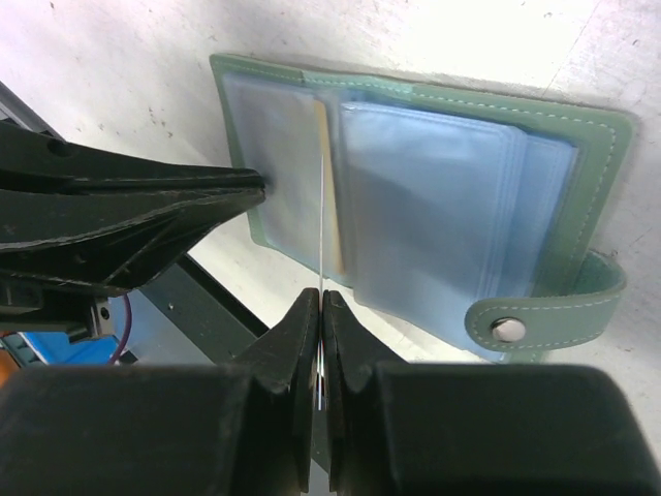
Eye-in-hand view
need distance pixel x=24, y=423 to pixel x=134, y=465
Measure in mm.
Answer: 10 mm or so.
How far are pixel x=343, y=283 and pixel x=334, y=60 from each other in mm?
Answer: Roughly 103 mm.
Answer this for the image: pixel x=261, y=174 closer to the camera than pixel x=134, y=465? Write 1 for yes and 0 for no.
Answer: 0
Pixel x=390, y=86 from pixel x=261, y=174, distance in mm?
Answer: approx 83 mm
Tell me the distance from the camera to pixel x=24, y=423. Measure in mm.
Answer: It's roughly 30 mm from the lens.
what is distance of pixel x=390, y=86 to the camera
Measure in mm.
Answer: It's roughly 131 mm from the lens.
